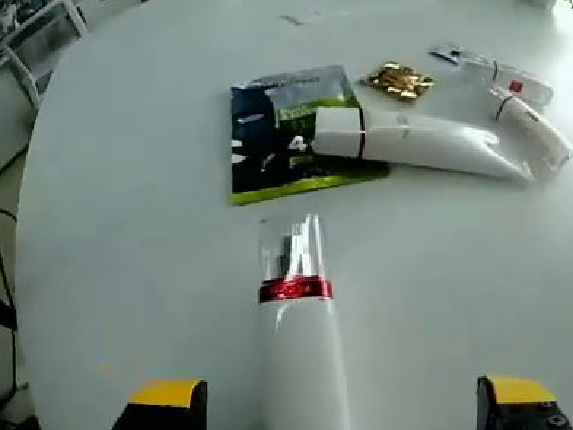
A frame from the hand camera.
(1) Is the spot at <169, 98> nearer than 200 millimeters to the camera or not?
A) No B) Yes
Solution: A
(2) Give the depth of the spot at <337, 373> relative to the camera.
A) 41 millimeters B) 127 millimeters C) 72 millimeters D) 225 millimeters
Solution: B
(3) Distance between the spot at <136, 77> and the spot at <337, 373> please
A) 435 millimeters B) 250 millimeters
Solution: A
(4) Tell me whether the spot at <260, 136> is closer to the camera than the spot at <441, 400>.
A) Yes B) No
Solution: B
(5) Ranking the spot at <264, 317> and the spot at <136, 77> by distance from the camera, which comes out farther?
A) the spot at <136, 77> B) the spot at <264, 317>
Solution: A
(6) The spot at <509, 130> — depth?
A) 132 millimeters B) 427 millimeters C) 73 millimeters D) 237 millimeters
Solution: D
